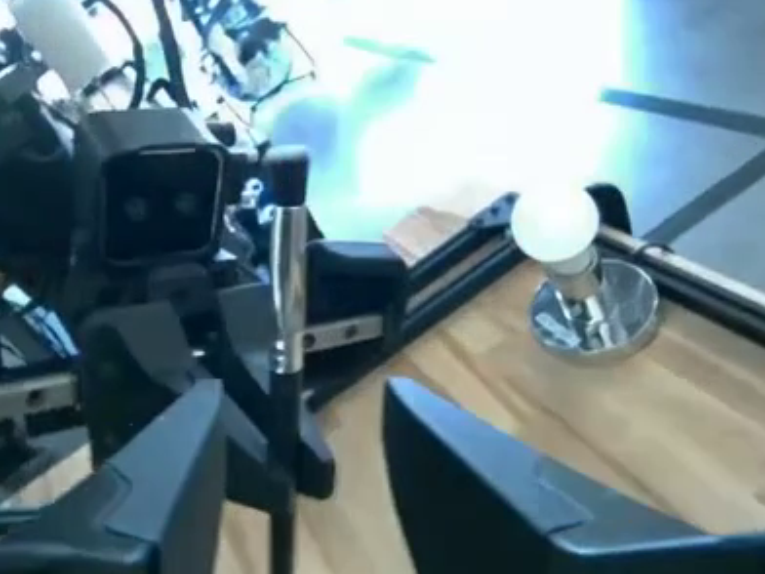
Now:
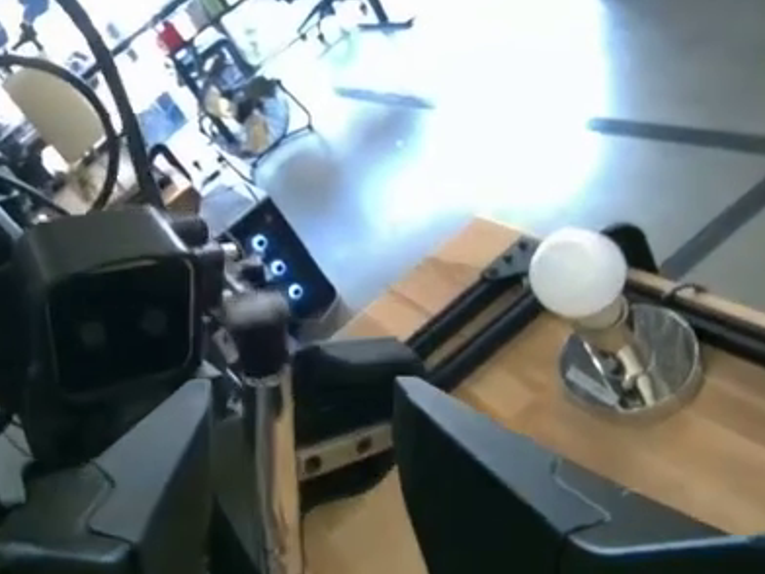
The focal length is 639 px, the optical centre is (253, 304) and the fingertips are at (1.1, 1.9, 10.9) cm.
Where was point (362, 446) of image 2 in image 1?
[353, 336]
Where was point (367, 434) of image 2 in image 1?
[359, 326]
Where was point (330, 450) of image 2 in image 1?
[324, 330]
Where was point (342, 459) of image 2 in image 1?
[333, 341]
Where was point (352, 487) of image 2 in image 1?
[341, 375]
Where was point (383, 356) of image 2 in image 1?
[376, 254]
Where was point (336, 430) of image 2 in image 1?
[331, 317]
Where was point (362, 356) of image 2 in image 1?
[358, 252]
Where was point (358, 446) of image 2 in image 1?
[350, 335]
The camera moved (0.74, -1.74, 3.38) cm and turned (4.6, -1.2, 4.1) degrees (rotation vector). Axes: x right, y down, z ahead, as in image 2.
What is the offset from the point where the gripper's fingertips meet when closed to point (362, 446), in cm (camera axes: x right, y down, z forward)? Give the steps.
Match in image 1: (353, 336)
Lens distortion: small
Corrected for the turn = (353, 336) rotated by (-4.6, 1.2, -4.1) degrees = (371, 380)
Shift in y = 380 - 446 = -66 px
Pixels from centre = 380 - 304 = 76 px
Depth = (focal length * move down - pixels from centre * move ahead) / shift = (639 * (-1.74) - 76 * 3.38) / (-66) = (-1111.86 - 256.88) / (-66) = -1368.74 / (-66) = 20.7 cm
Right of the camera = (x - centre x) * depth / focal length = (362 - 253) * 20.7 / 639 = 3.5 cm
Down from the camera = (y - centre y) * depth / focal length = (446 - 304) * 20.7 / 639 = 4.6 cm
From the fingertips = (right, down, depth) - fingertips = (3.5, 4.6, 20.7) - (1.1, 1.9, 10.9) = (2.4, 2.7, 9.8) cm
Between the fingers? no
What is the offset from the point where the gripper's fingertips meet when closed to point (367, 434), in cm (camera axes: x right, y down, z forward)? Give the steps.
Match in image 1: (359, 326)
Lens distortion: small
Corrected for the turn = (359, 326) rotated by (-4.6, 1.2, -4.1) degrees = (377, 370)
Shift in y = 370 - 434 = -64 px
Pixels from centre = 370 - 304 = 66 px
Depth = (focal length * move down - pixels from centre * move ahead) / shift = (639 * (-1.74) - 66 * 3.38) / (-64) = (-1111.86 - 223.08) / (-64) = -1334.94 / (-64) = 20.9 cm
Right of the camera = (x - centre x) * depth / focal length = (367 - 253) * 20.9 / 639 = 3.7 cm
Down from the camera = (y - centre y) * depth / focal length = (434 - 304) * 20.9 / 639 = 4.3 cm
From the fingertips = (right, down, depth) - fingertips = (3.7, 4.3, 20.9) - (1.1, 1.9, 10.9) = (2.6, 2.4, 10.0) cm
Between the fingers? no
